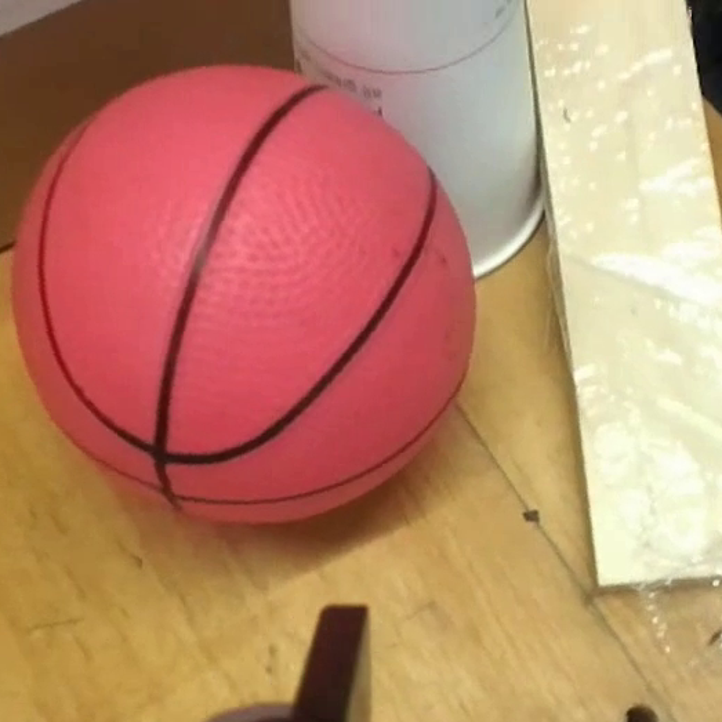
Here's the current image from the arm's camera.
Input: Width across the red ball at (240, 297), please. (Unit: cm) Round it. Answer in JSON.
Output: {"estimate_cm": 11}
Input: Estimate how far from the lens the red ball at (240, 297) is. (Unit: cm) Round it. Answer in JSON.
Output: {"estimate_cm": 22}
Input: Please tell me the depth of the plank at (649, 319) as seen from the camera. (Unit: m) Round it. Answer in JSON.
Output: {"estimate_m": 0.31}
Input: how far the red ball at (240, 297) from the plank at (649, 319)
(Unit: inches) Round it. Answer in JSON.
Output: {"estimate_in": 6}
